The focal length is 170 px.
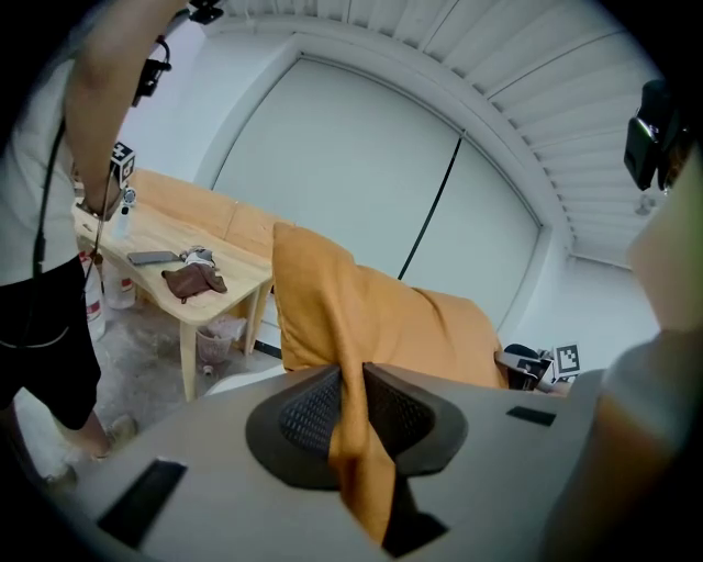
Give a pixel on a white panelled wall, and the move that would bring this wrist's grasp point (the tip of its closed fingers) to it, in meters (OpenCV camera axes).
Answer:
(352, 188), offset (0.018, -0.787, 1.052)

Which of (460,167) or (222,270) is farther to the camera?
(460,167)

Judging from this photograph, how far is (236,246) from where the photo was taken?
36.75 inches

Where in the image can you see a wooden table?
[188,269]

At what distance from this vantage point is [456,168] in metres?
1.18

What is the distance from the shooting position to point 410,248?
52.55 inches

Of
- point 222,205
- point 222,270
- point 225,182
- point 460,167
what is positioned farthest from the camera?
point 460,167

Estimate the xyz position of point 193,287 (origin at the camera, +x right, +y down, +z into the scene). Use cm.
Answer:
(-39.3, 0.6, 33.4)

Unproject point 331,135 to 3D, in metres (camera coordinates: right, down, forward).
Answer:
(-0.134, -1.153, 1.030)

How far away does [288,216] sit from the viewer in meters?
1.17

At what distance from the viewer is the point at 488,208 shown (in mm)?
1308

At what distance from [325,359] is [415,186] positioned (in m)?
1.50

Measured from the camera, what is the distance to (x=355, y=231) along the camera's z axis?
49.28 inches

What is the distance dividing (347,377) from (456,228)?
1677 mm

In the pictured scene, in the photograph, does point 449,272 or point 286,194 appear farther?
point 449,272

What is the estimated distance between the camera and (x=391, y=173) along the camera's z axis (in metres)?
1.16

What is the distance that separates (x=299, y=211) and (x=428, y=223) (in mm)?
1062

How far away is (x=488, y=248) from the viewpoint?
1.42 metres
